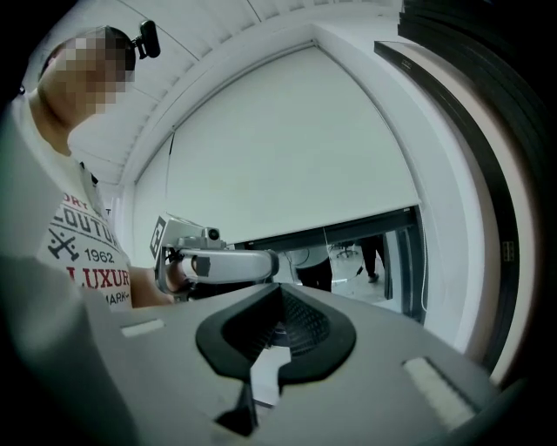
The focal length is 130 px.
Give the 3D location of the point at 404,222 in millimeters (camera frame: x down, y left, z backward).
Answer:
(12, -565, -479)

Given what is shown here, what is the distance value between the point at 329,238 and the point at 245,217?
472 mm

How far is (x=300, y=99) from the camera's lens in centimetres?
67.2

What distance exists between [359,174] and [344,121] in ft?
1.080

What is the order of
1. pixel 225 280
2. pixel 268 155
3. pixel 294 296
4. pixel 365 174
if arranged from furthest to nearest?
pixel 268 155
pixel 365 174
pixel 225 280
pixel 294 296

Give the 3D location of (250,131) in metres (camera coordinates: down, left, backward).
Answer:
(-0.597, 0.215, -0.771)

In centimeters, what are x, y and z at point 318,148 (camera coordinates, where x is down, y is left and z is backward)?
(-38.2, -19.6, -63.8)

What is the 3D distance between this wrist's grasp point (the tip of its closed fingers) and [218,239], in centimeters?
10.9

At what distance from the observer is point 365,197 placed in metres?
0.560

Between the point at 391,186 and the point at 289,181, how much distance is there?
0.514m

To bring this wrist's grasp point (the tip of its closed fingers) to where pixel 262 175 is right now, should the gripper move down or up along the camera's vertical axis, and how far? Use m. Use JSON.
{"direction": "up", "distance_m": 0.309}

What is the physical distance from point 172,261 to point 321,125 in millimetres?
852

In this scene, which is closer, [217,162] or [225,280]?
[225,280]

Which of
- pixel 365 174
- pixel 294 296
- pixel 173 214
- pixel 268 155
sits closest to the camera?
pixel 294 296

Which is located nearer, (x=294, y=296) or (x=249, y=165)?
(x=294, y=296)

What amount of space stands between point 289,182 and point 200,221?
0.687 metres

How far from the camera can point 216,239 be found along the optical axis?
16.9 cm

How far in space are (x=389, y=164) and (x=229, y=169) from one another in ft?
3.033

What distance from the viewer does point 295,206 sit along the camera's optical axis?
2.186ft

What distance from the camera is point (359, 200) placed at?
0.569m

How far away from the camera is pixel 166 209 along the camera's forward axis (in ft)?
3.424

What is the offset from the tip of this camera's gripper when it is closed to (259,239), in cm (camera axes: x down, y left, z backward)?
(5.8, 11.7, -60.8)

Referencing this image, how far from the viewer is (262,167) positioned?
0.733 metres

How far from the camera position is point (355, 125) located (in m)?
0.571

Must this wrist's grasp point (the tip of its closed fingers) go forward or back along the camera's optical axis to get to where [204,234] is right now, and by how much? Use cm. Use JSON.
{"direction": "forward", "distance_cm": 5.3}

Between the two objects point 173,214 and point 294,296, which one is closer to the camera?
point 294,296

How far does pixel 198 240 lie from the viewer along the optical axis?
142mm
